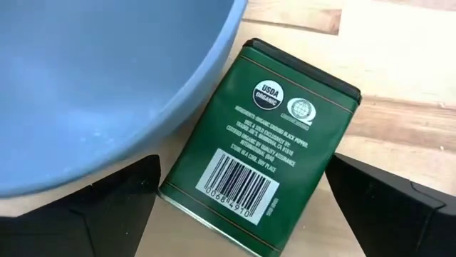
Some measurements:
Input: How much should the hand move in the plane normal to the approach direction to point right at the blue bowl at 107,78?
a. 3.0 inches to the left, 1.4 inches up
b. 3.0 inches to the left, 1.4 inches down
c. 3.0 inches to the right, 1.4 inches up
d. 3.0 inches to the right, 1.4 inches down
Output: a
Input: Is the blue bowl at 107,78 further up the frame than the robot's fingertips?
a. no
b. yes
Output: b
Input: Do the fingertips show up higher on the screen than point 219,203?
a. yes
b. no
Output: a
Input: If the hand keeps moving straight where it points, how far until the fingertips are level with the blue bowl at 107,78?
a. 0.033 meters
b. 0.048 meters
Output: a
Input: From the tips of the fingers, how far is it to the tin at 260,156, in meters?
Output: 0.015 meters
